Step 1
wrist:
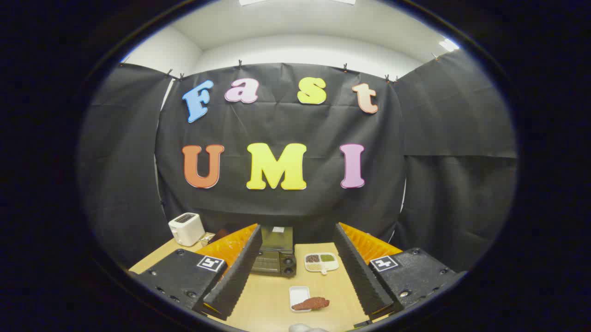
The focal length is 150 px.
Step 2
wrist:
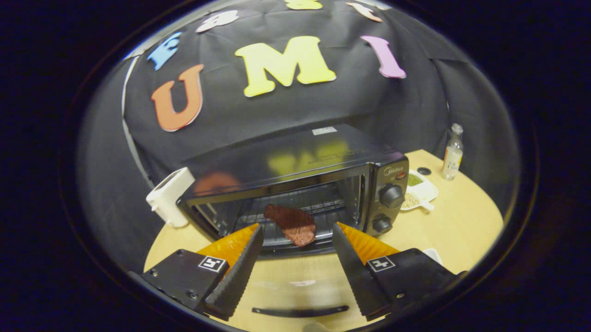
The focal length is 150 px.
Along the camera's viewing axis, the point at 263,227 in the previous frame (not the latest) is six hundred twenty-seven millimetres out.
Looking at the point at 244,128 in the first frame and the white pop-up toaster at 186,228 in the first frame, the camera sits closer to the white pop-up toaster at 186,228 in the first frame.
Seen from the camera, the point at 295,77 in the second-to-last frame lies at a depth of eight hundred thirty-five millimetres.
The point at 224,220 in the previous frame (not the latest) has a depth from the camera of seven hundred eighty-six millimetres.
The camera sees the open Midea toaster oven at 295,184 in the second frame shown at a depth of one hundred fifty-one millimetres.
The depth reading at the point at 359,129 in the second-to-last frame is eight hundred sixty-four millimetres.
